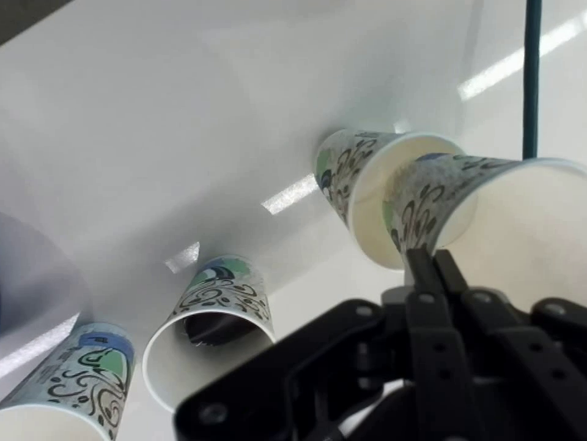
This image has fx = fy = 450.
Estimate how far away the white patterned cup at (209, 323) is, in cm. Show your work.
Physical size ≈ 10.1 cm
Edge pixels: (142, 369), (263, 287)
Size in pixels = √((263 - 142)² + (369 - 287)²) = 146 px
Distance = focal length · physical size / size in pixels = 450 · 10.1 / 146 = 31.1 cm
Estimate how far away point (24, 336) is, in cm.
38.5
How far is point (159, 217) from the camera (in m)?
0.36
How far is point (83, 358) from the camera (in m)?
0.34
